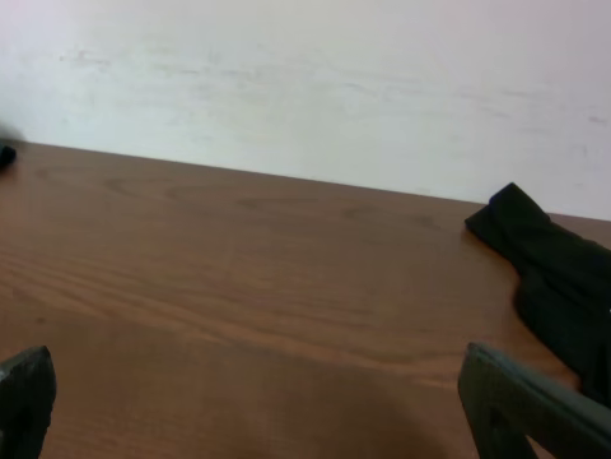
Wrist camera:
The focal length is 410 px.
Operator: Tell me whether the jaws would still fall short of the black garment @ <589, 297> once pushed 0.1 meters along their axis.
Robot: Yes.
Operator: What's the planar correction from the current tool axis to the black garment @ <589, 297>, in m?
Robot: Right: 0.320 meters, then down: 0.152 meters.
